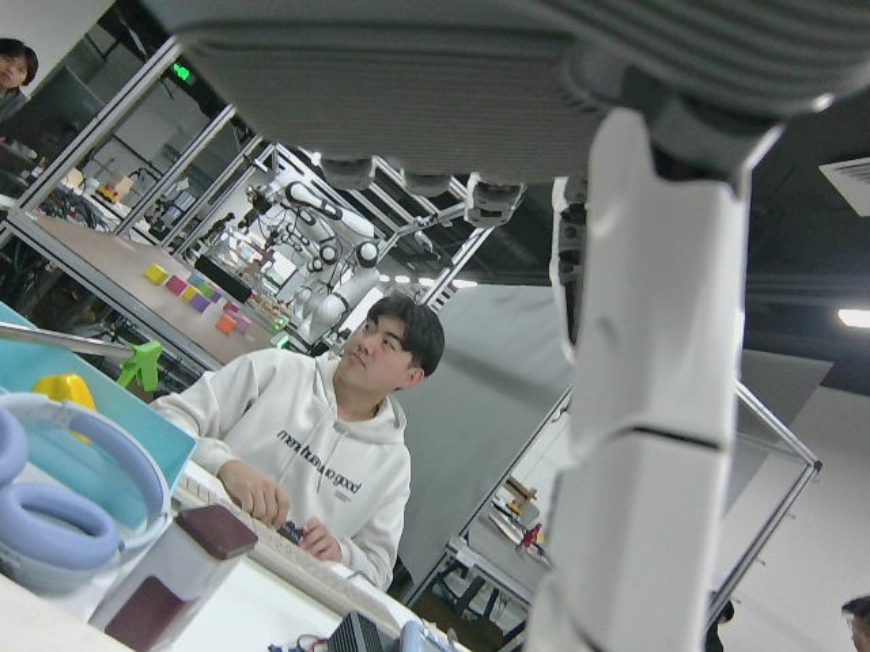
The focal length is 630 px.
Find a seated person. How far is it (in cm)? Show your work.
Location: (325, 463)
Edge pixels: (174, 393), (405, 445)
Apparent size = sqrt((405 - 174)^2 + (445 - 393)^2) = 237 px
Physical size ≈ 52.3 cm
Distance from the camera = focal length * physical size / apparent size = 630 * 52.3 / 237 = 139.0 cm
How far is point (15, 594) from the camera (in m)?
0.40
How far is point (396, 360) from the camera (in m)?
1.41
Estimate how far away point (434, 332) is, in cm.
145.5
